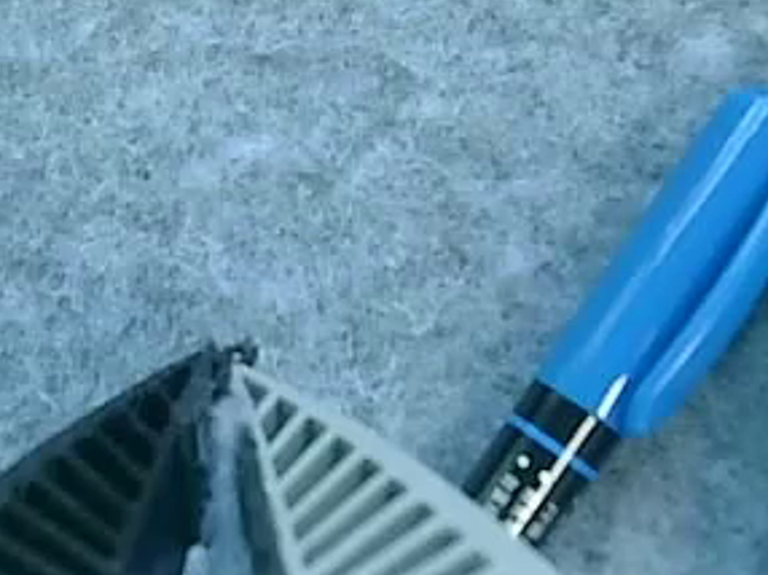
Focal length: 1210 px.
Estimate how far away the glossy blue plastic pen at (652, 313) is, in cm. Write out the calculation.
Real size ≈ 1.3 cm
Edges: (603, 279), (718, 358)
Size in pixels = √((718 - 603)² + (358 - 279)²) = 140 px
Depth = focal length × real size / size in pixels = 1210 × 1.3 / 140 = 11.2 cm
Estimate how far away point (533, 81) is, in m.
0.149
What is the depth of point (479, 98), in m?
0.150
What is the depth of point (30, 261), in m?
0.153
